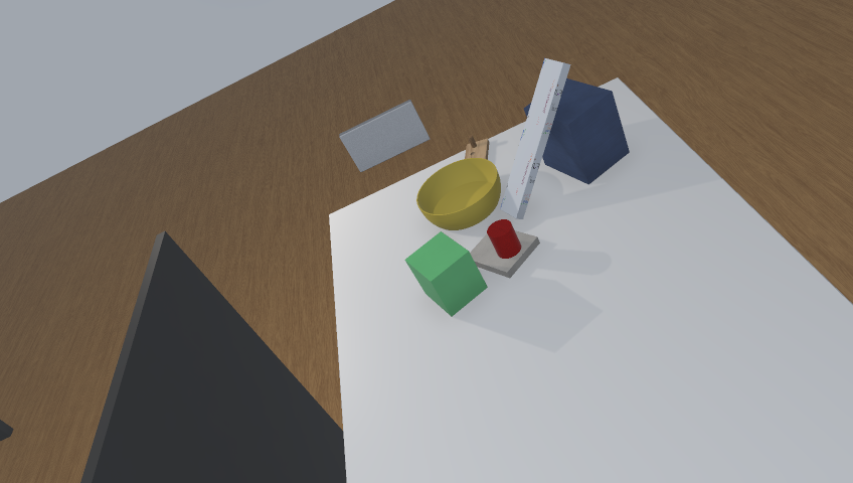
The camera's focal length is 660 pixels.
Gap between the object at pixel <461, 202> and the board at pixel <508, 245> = 3.6 centimeters
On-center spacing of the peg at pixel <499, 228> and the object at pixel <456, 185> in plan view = 17.8 centimeters
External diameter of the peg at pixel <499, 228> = 3.9 centimeters
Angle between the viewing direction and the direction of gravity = 54 deg
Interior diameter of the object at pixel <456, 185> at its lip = 14.6 centimeters
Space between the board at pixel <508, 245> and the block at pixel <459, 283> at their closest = 1.1 centimeters
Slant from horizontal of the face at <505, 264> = 2 deg
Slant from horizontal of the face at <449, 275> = 89 deg
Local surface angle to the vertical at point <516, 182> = 44 deg
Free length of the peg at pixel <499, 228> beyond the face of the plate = 4.5 centimeters
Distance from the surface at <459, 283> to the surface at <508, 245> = 9.5 centimeters
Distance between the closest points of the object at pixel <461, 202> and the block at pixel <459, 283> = 7.7 centimeters
